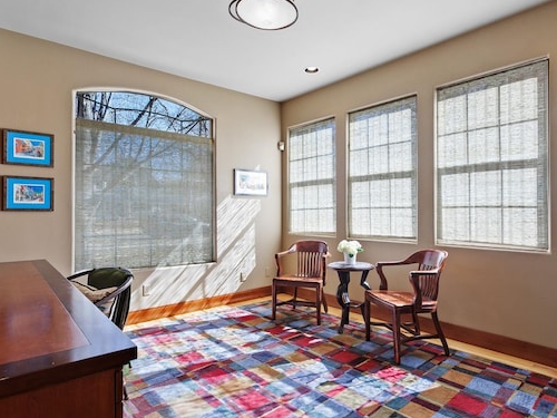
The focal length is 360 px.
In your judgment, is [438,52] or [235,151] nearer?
[438,52]

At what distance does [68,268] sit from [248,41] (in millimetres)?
2849

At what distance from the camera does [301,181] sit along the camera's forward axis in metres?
5.17

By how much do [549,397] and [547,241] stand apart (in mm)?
1191

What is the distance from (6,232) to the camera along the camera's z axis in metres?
3.31

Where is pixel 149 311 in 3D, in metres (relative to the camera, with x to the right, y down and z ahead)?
(-1.45, 1.16, 4.11)

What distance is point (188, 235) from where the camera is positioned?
178 inches

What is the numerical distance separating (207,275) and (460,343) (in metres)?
2.95

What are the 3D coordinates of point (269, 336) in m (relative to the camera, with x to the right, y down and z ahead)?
(-0.09, 1.24, 3.50)

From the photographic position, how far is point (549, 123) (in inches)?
110

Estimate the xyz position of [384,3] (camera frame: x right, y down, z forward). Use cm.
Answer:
(85, -163, 285)

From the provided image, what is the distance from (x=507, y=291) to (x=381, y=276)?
1049mm

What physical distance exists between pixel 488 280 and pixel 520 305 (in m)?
0.31

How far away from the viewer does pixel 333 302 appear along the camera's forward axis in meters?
4.59

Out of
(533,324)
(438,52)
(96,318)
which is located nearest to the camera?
(96,318)

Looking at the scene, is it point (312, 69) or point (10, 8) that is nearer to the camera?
point (10, 8)

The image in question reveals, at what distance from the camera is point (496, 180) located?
10.4 feet

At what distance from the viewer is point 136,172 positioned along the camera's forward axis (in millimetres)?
4142

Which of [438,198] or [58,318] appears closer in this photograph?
[58,318]

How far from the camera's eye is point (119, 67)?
13.1ft

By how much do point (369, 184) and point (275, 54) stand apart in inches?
70.5

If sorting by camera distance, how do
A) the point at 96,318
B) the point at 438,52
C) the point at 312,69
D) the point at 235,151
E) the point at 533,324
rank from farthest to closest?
the point at 235,151 > the point at 312,69 > the point at 438,52 > the point at 533,324 > the point at 96,318

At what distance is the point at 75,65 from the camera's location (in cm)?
370
